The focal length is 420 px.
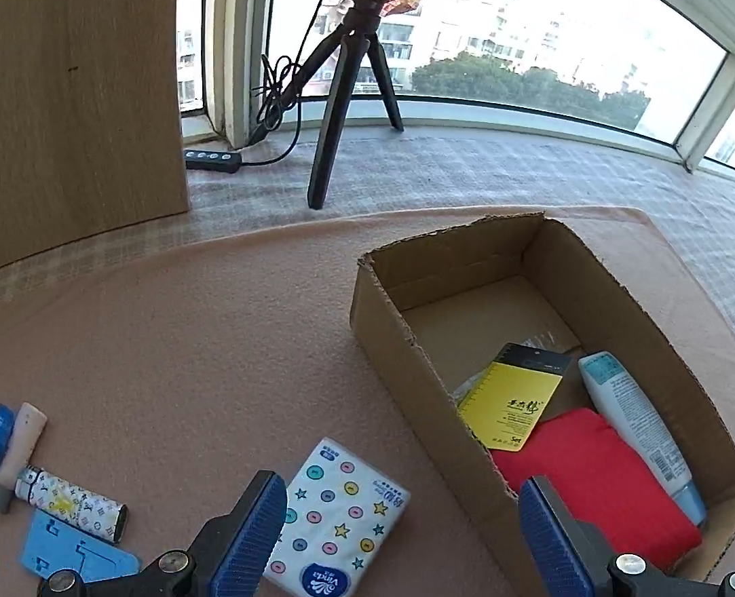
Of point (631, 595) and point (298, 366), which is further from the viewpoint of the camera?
point (298, 366)

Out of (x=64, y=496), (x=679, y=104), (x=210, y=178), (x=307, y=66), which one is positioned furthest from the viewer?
(x=679, y=104)

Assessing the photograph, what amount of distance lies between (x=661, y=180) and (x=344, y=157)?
0.58 meters

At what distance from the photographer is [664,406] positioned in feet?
0.78

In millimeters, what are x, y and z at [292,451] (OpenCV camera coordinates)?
(-43, 85, 222)

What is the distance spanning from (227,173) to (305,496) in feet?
1.07

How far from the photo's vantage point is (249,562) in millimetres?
76

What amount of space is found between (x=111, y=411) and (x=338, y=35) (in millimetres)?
348

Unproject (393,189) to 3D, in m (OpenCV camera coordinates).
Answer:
(0.024, -0.108, 0.405)

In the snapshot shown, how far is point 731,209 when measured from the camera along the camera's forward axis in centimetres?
65.3

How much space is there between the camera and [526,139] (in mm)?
555

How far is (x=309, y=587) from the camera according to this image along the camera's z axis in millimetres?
152

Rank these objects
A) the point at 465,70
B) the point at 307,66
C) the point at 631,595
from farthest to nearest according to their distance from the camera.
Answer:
1. the point at 465,70
2. the point at 307,66
3. the point at 631,595

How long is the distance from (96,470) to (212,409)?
0.279ft

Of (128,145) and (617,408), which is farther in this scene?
(128,145)

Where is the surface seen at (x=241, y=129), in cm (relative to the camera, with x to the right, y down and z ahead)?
(-13.6, -18.4, 41.2)

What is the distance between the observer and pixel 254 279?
301mm

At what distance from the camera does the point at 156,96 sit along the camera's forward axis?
27.3cm

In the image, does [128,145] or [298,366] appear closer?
[298,366]

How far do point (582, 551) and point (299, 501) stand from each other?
143 millimetres

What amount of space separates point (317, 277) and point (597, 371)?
0.21 m

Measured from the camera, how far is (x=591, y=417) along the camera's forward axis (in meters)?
0.22

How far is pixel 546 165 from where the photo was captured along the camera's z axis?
0.51 m
